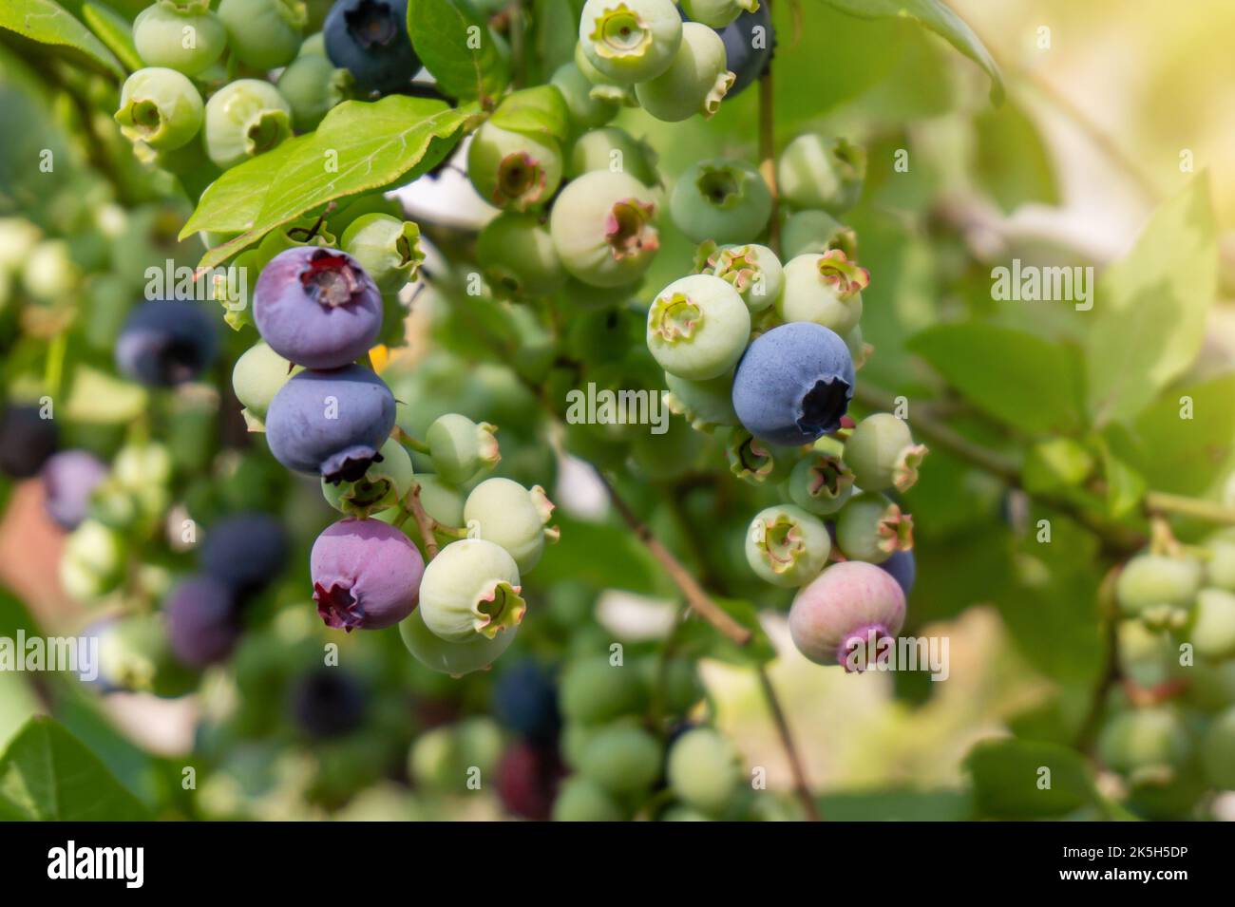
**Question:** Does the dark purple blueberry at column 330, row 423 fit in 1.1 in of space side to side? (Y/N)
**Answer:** Y.

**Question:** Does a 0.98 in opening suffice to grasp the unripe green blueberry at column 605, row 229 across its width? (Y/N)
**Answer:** Y.

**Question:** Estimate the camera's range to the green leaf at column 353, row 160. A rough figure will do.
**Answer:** 8 in.

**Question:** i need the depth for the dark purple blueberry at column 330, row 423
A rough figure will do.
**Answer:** 8 in.

